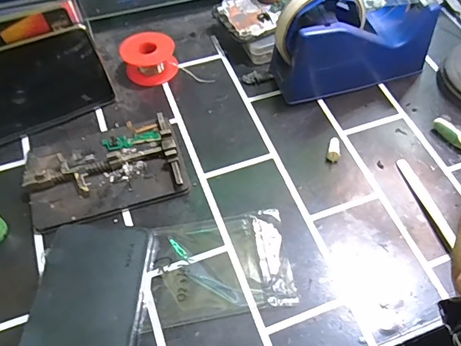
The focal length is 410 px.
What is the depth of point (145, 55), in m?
0.416
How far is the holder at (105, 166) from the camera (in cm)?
36.3
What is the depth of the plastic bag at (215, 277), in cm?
32.7
